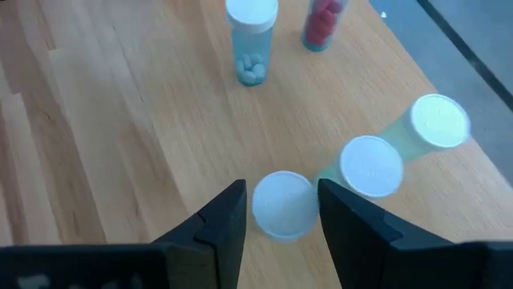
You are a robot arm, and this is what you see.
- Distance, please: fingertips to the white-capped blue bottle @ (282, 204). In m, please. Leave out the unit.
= 0.012
